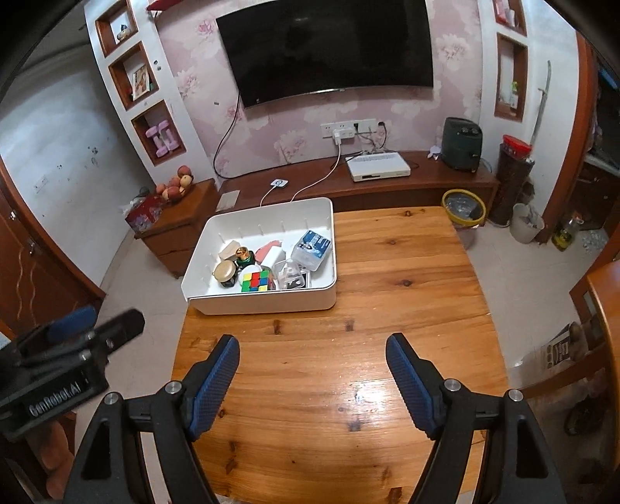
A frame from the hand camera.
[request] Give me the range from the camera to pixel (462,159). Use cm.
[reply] about 101.6 centimetres
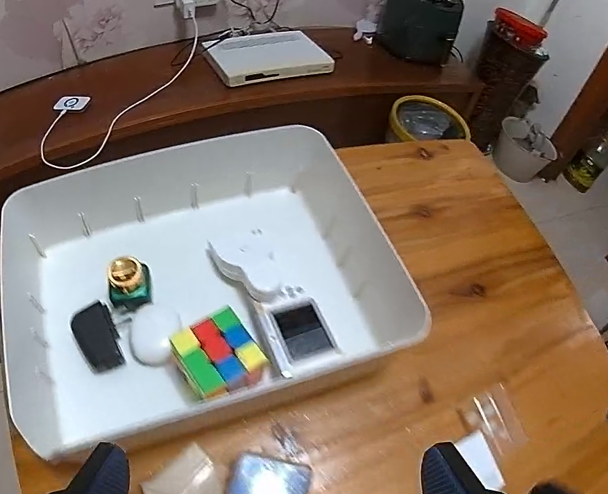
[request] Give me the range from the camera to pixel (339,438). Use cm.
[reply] about 31.5 centimetres
